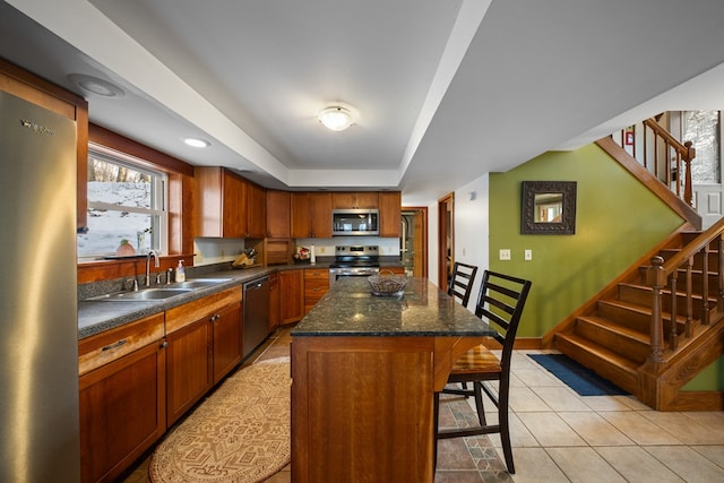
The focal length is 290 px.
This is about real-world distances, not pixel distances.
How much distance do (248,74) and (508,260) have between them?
3095 mm

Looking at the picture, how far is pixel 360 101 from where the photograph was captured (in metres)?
2.18

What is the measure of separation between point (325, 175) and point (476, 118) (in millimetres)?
2699

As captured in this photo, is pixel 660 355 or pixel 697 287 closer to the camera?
pixel 660 355

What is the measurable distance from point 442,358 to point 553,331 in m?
2.76

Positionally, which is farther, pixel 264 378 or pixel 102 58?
pixel 264 378

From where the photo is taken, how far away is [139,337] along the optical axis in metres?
1.56

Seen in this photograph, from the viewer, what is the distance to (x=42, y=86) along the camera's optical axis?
1374 mm

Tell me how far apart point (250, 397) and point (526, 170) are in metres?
3.60

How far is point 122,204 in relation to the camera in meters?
2.38

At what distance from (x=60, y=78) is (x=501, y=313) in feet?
13.1

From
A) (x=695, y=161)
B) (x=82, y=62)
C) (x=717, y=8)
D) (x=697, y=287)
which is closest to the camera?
(x=717, y=8)

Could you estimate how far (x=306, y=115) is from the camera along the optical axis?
243 cm

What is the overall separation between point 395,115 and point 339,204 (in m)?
2.31

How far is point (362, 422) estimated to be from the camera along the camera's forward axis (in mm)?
1240

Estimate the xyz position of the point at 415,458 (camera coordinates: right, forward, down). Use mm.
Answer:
(234, 1242, 946)

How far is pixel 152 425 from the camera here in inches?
65.3

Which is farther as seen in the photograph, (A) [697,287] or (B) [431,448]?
(A) [697,287]

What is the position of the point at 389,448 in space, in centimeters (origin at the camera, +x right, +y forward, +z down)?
(12, 124, 90)

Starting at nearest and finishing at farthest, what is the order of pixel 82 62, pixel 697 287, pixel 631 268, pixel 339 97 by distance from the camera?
pixel 82 62 → pixel 339 97 → pixel 697 287 → pixel 631 268

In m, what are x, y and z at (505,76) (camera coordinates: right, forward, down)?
(0.69, 1.37, -0.79)

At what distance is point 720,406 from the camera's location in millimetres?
2113

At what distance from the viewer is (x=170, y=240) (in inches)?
113
